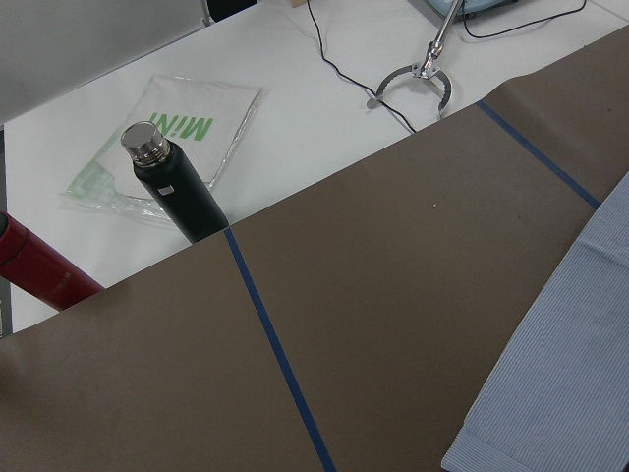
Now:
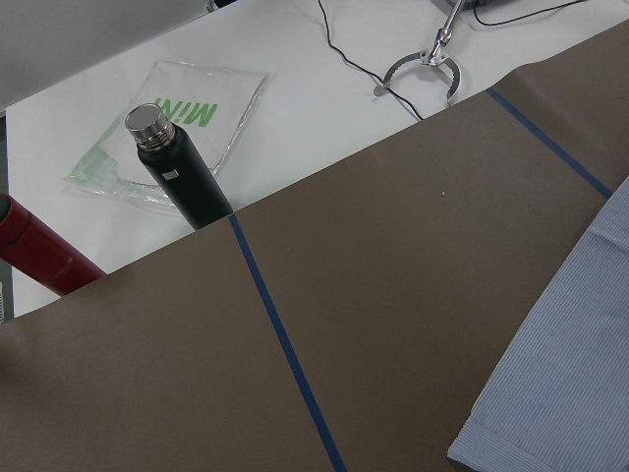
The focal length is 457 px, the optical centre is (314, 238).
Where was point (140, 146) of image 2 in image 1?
[135, 162]
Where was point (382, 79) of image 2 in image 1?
[375, 92]
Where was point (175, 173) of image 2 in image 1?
[171, 188]
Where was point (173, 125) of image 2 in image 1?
[168, 141]
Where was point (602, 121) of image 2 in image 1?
[590, 132]
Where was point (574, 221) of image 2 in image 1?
[563, 232]
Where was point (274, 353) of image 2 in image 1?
[270, 366]
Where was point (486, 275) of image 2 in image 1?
[477, 286]
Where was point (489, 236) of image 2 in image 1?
[480, 247]
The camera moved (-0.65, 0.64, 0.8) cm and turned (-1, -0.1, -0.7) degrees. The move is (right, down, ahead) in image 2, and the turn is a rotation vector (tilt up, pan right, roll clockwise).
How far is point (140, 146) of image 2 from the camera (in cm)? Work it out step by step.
Same point in image 1: (135, 162)
Lens distortion: small
Without the rotation = (135, 162) rotated by (1, 0.1, 0.7) degrees = (136, 152)
Disparity in y = 152 − 146 = 6 px, too small to triangulate
Depth ≈ 57.3 cm
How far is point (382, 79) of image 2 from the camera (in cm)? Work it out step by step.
Same point in image 1: (375, 92)
Lens distortion: small
Without the rotation = (375, 92) rotated by (1, 0.1, 0.7) degrees = (378, 84)
Disparity in y = 84 − 79 = 5 px, too small to triangulate
Depth ≈ 85.2 cm
